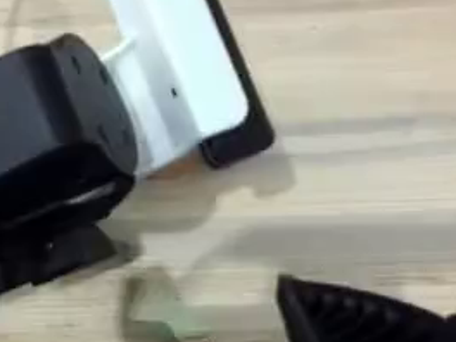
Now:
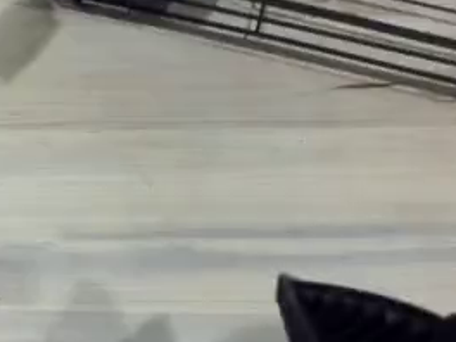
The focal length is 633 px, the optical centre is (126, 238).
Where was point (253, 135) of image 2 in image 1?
[261, 23]
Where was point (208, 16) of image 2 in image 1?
out of view
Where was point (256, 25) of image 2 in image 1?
out of view
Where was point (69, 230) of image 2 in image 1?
hidden
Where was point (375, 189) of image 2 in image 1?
[394, 77]
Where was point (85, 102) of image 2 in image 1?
out of view
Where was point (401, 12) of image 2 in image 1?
out of view
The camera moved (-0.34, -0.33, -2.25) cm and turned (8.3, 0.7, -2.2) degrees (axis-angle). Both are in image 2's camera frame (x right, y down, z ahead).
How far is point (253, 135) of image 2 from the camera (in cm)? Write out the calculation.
Match in image 1: (261, 23)
Lens distortion: small
Without the rotation = (261, 23) rotated by (-8.3, -0.7, 2.2) degrees = (254, 126)
Parallax in y = 126 − 135 = -9 px, too small to triangulate
Depth by eye ≈ 49.4 cm
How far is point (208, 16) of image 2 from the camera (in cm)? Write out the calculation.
Match in image 1: out of view, so can't triangulate
Depth by eye ≈ 51.2 cm
